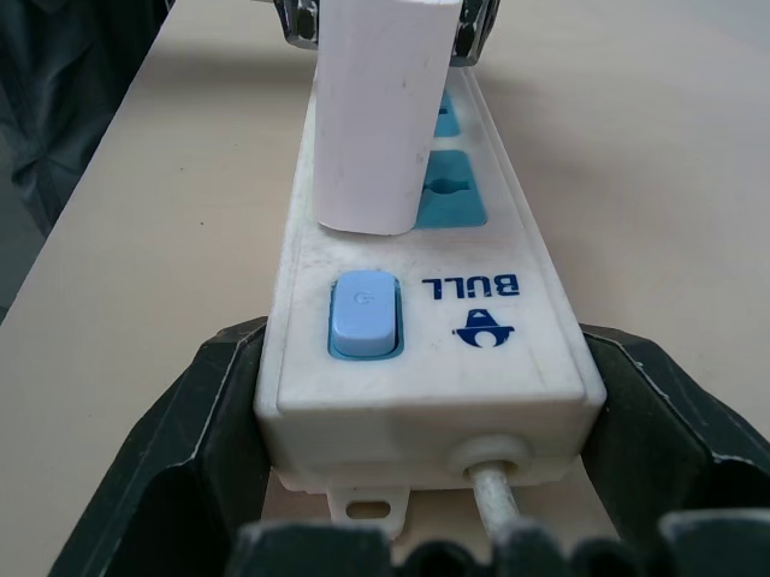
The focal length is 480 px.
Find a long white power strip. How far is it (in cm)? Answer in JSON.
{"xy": [487, 378], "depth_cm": 7.3}
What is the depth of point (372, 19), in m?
0.072
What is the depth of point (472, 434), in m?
0.075
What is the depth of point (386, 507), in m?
0.091
